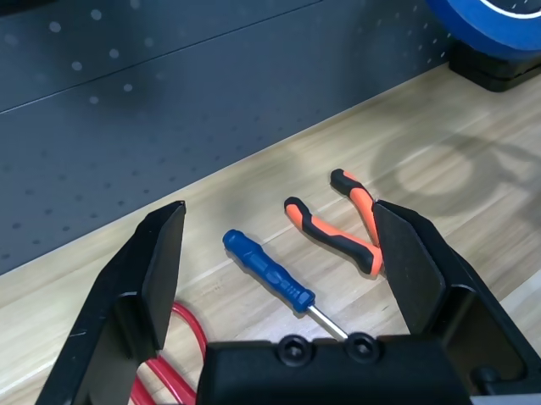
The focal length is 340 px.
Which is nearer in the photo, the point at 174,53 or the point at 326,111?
the point at 174,53

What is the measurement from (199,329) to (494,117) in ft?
1.281

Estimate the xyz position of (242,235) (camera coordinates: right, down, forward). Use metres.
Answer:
(-0.023, 0.027, 0.268)

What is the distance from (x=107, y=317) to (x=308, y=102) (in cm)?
31.5

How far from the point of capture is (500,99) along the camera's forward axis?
0.405 meters

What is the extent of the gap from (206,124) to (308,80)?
0.112 metres

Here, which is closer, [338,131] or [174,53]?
[174,53]

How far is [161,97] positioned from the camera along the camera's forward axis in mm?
255

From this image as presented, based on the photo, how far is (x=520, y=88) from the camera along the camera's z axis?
420 mm

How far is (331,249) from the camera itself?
278 mm

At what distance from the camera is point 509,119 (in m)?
0.380

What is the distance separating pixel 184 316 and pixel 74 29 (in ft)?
0.651

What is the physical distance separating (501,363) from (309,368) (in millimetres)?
45

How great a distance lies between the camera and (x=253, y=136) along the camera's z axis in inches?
13.28

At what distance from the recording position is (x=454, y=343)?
3.43 inches

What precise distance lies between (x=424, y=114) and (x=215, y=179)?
0.251 m

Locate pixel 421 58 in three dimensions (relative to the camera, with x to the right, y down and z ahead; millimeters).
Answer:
(190, -181, 419)

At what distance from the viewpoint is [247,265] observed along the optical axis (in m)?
0.259

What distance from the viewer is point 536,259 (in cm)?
26.8

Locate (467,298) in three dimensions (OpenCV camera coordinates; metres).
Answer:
(0.048, 0.023, 0.081)
